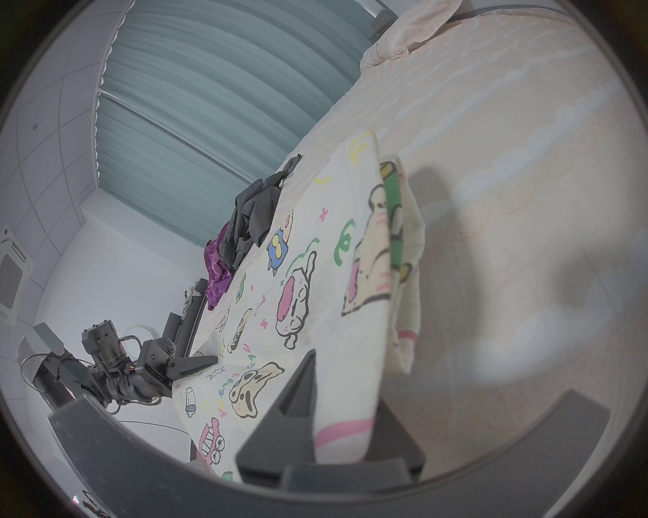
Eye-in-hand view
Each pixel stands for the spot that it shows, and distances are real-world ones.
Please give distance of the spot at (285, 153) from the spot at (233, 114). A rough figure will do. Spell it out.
fifty-seven centimetres

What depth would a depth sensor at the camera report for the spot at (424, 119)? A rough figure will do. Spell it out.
twelve centimetres

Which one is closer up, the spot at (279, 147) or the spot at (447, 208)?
the spot at (447, 208)

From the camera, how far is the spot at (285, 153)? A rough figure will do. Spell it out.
one hundred forty-one centimetres

